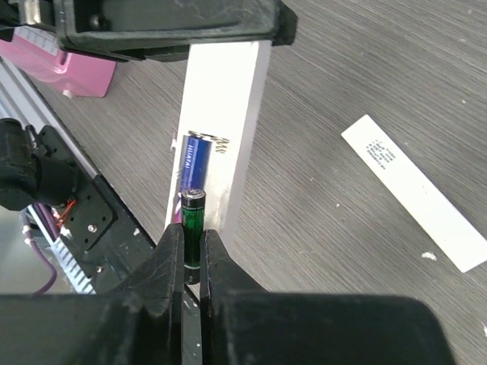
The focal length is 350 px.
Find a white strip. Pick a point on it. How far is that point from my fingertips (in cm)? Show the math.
Where the fingertips would meet: pixel (194, 234), depth ≈ 14.9 cm
White strip: pixel (467, 248), depth ≈ 27.3 cm
Forward = object depth - fingertip depth = 27.3 - 14.9 = 12.4 cm
Right of the fingertips ≈ 21.3 cm
Down from the fingertips ≈ 2.5 cm
Total distance = √(forward² + right² + down²) = √(12.4² + 21.3² + 2.5²) = 24.8 cm
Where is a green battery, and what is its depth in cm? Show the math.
Location: (193, 197)
Opposite edges: (193, 189), (193, 269)
Size in the image = 269 - 189 = 80 px
Actual size ≈ 3.1 cm
Distance from the camera = focal length · actual size / size in the image = 350 · 3.1 / 80 = 13.6 cm
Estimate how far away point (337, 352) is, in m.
0.03
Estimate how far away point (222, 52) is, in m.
0.14
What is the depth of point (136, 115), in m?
0.45
